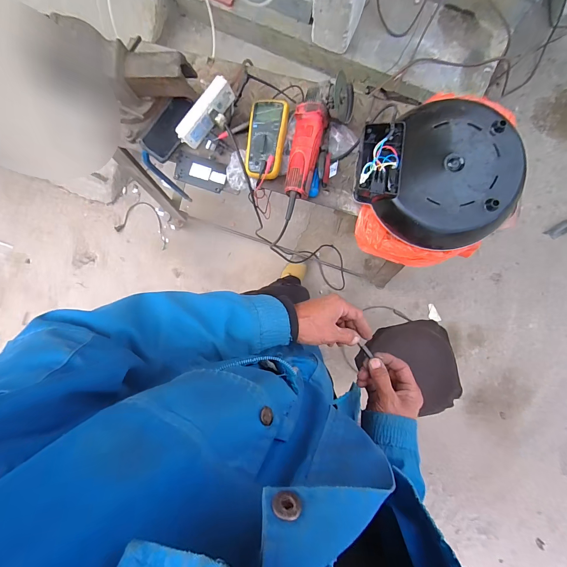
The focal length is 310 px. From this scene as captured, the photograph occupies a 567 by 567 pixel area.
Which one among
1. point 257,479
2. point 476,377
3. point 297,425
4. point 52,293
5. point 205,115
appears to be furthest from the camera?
point 52,293

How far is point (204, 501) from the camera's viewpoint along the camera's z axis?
176mm

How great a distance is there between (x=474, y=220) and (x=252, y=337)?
0.503 meters

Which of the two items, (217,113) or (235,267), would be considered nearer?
(217,113)

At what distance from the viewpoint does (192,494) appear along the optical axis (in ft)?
0.573

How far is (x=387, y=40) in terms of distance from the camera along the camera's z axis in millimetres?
1218

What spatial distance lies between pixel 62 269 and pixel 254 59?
140.6 centimetres

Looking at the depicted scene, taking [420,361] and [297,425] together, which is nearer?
[297,425]

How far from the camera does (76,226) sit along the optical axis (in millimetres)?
1607

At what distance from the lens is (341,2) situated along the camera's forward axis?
101.4 centimetres

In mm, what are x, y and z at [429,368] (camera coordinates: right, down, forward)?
(489, 283, 1028)

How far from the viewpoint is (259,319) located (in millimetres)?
401

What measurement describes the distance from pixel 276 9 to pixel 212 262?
3.455 feet

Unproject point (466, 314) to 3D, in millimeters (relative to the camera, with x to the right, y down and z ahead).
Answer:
(822, 137, 1375)

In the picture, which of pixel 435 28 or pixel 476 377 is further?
pixel 476 377

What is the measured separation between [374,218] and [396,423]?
0.445 m

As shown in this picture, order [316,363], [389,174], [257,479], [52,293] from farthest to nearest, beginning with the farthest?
1. [52,293]
2. [389,174]
3. [316,363]
4. [257,479]

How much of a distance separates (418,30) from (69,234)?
6.041ft

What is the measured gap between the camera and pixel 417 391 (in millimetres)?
446

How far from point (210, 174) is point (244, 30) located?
97.7cm

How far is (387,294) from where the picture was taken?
136.4 centimetres

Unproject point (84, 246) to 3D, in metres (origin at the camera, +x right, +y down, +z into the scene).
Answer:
(-1.035, -0.191, 1.592)

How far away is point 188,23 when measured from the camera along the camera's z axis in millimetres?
1395
